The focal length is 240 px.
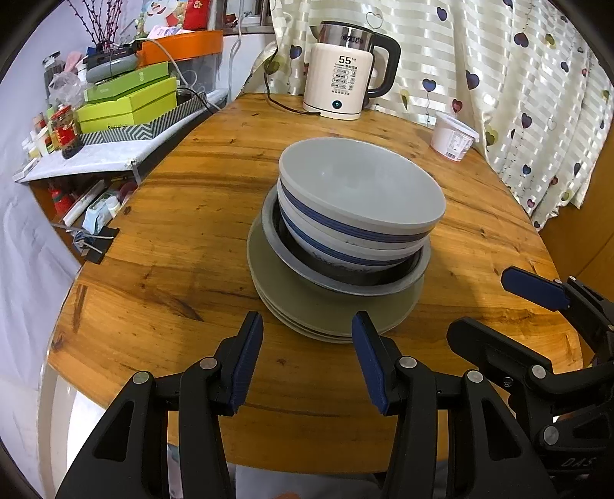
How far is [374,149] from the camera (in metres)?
0.173

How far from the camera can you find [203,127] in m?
0.379

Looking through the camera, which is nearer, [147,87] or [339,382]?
[339,382]

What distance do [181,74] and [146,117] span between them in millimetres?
197

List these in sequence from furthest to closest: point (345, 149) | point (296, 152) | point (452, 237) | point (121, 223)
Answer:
point (452, 237) → point (121, 223) → point (345, 149) → point (296, 152)

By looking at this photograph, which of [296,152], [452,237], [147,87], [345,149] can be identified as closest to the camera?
[296,152]

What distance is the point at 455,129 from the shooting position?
0.378 metres

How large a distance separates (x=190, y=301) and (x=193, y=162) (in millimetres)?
223

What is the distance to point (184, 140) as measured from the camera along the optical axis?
1.127 ft

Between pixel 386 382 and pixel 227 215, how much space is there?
22.4 cm

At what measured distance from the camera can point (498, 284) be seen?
0.231 m

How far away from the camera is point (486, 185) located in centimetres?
40.7

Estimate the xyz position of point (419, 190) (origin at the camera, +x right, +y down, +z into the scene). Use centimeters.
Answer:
(8.1, -4.7, 14.9)

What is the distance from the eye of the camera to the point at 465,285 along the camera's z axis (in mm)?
224

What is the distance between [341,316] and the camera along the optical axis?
150mm

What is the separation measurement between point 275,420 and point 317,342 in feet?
0.223

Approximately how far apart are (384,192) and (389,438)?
7.31 inches

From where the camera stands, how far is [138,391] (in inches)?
2.15

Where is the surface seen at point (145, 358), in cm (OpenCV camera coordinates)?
(-12.6, 8.0, 14.2)

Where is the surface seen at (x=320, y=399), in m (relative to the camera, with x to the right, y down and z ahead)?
(0.011, 0.102, 0.146)

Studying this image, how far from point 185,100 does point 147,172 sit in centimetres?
22.6

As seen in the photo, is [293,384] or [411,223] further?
[293,384]
